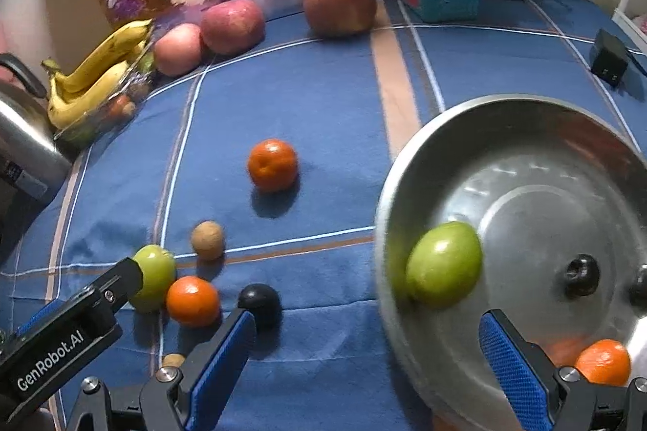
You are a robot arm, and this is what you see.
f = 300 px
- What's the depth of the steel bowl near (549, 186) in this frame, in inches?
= 7
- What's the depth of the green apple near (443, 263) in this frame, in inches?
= 6
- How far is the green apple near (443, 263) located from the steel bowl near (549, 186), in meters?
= 0.12
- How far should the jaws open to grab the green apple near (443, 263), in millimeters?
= 38
